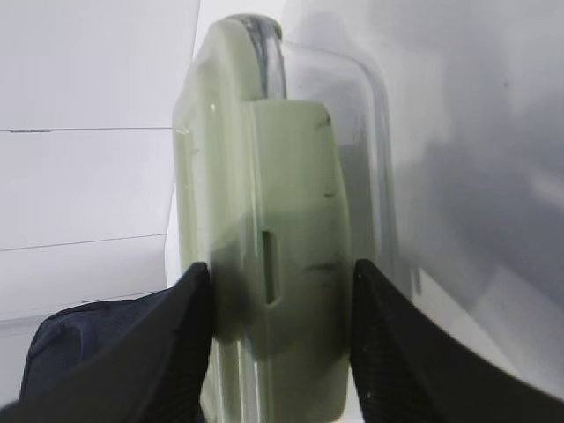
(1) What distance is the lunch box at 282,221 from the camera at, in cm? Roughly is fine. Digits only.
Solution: 9
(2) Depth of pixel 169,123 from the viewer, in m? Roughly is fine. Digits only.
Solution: 0.61
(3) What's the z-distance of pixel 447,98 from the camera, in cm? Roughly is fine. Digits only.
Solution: 12
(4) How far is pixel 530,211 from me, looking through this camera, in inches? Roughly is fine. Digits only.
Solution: 4
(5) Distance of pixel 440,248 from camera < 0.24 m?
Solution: yep
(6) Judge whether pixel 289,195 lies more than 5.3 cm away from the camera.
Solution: yep
